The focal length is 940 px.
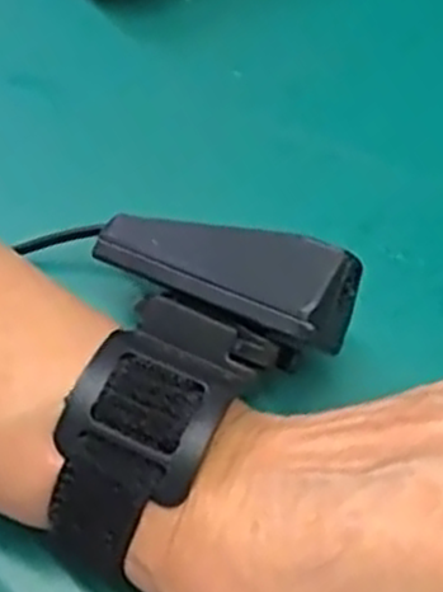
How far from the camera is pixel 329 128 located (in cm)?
32.9

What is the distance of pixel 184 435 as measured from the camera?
0.718 ft

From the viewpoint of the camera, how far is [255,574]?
20.7 centimetres

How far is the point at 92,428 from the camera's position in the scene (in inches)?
8.76

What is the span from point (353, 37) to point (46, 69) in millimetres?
115

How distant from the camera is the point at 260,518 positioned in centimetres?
21.1

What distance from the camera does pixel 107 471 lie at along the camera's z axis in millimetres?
220

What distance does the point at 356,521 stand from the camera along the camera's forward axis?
198 millimetres

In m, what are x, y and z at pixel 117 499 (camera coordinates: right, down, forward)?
(-0.023, 0.045, 0.219)

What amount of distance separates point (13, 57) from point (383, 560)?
0.226 meters

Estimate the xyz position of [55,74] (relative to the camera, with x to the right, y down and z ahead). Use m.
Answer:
(-0.060, -0.080, 0.335)

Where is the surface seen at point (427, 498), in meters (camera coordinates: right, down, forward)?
(0.041, 0.040, 0.192)

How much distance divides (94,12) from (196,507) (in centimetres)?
20.4

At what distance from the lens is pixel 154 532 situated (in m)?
0.221

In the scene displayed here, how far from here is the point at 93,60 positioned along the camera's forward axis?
33.8 cm

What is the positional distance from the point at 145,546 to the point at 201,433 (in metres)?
0.028
